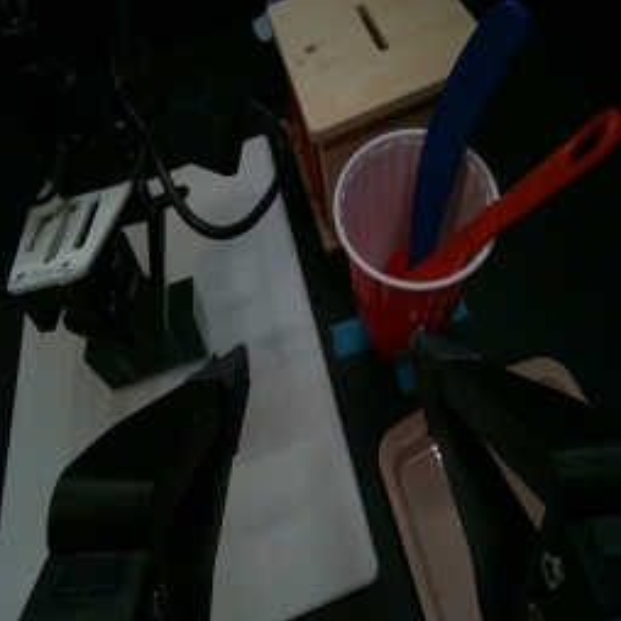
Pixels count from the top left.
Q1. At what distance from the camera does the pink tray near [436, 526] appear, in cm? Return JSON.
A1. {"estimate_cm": 25.6}

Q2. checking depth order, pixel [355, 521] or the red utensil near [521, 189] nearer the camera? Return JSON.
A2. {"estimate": "red utensil near [521, 189]"}

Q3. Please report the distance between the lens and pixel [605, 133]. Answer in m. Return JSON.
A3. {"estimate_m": 0.162}

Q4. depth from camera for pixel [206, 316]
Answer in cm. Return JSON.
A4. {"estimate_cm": 35.0}

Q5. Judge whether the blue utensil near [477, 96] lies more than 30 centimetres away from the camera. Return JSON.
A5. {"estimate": false}

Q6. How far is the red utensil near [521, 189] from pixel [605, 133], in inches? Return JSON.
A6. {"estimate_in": 1.6}

